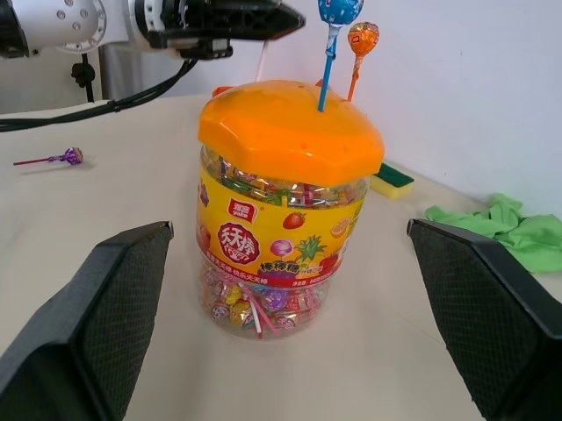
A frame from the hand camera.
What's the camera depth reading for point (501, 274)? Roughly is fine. 7 cm
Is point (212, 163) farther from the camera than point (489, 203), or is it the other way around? Point (489, 203)
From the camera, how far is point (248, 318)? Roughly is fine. 31 cm
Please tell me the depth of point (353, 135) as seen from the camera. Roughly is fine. 23 cm
